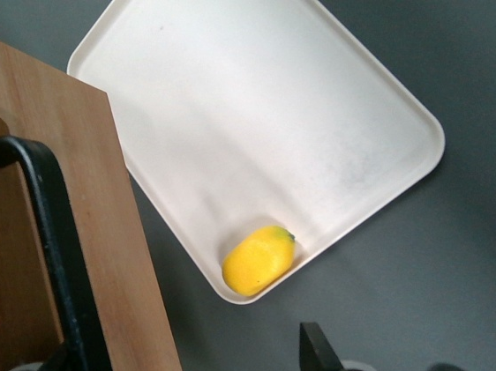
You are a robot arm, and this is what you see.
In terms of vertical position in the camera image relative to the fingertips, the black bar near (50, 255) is further up.
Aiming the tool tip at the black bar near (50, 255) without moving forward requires 4.8 centimeters left and 4.3 centimeters up.
